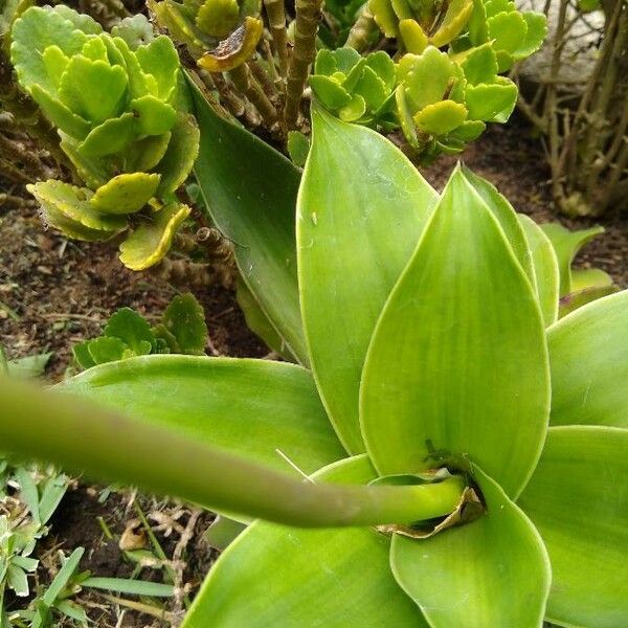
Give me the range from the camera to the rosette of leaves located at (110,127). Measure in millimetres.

596

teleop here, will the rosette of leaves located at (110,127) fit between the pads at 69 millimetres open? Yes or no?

No.

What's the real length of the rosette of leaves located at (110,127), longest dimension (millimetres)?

140

